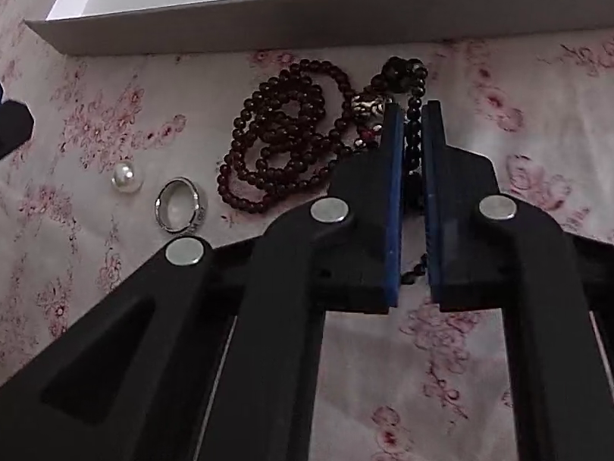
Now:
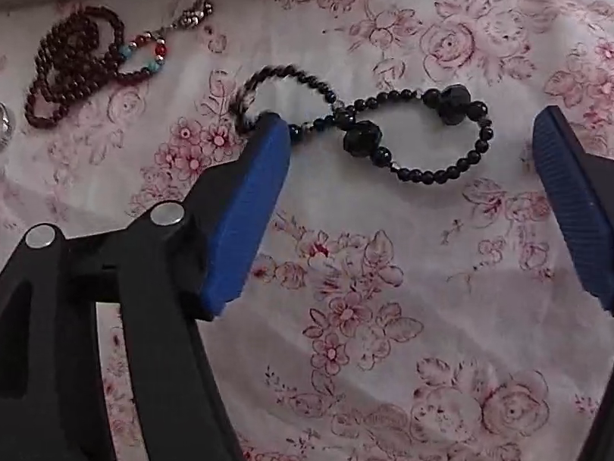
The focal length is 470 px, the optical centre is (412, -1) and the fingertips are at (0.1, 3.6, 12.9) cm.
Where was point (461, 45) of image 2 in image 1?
out of view
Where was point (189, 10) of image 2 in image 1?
[458, 75]
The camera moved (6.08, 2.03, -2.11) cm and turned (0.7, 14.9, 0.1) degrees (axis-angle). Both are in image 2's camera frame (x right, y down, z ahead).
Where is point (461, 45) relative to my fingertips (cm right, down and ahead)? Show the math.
In image 1: out of view, so can't triangulate
Estimated depth ≈ 14.1 cm
Right of the camera = (x - centre x) × depth / focal length = (461 - 412) × 14.1 / 470 = 1.5 cm
Down from the camera = (y - centre y) × depth / focal length = (45 - (-1)) × 14.1 / 470 = 1.4 cm
From the fingertips = (right, down, depth) - fingertips = (1.5, 1.4, 14.1) - (0.1, 3.6, 12.9) = (1.4, -2.2, 1.2) cm
Between the fingers? no
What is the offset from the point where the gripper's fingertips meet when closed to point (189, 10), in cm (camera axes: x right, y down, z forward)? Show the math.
In image 1: (458, 75)
Lens distortion: too large to triangulate
Estimated depth ≈ 15.8 cm
Right of the camera ≈ -8.2 cm
Down from the camera ≈ 0.4 cm
From the fingertips = (right, down, depth) - fingertips = (-8.2, 0.4, 15.8) - (0.1, 3.6, 12.9) = (-8.3, -3.2, 2.9) cm
Between the fingers? no
